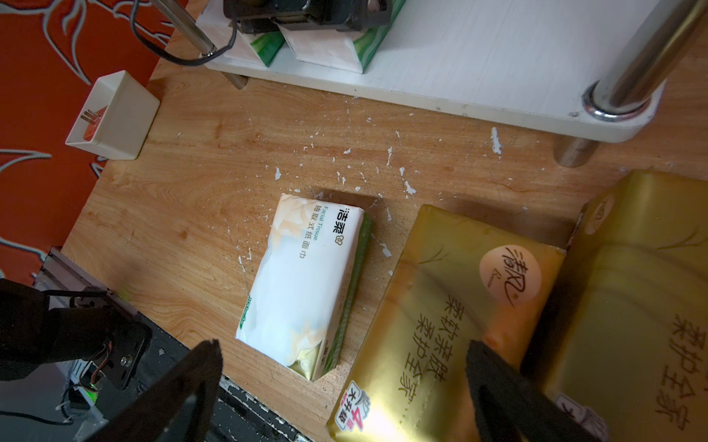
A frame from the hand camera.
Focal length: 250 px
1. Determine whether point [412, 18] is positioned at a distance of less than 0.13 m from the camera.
no
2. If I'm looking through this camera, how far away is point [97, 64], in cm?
around 54.2 cm
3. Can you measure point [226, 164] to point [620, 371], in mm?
around 438 mm
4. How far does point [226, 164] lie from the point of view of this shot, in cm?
around 38.6 cm
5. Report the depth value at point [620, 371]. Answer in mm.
around 113 mm
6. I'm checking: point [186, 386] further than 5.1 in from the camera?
no
